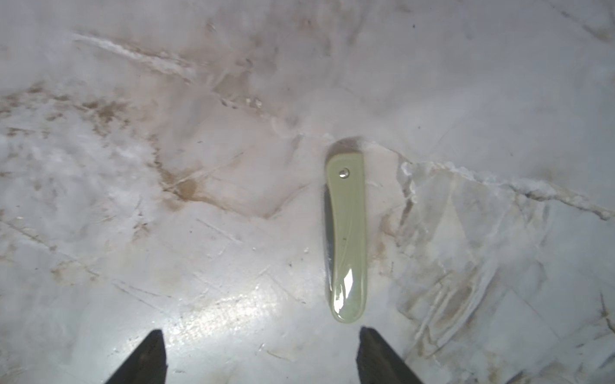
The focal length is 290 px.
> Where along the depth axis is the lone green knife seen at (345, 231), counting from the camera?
7.0 inches.
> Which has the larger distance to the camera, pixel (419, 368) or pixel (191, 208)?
Pixel (419, 368).
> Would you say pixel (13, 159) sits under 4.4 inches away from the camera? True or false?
False.
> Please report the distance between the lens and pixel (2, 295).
6.4 inches.
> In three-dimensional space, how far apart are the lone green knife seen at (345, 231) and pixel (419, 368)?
4.4 inches.
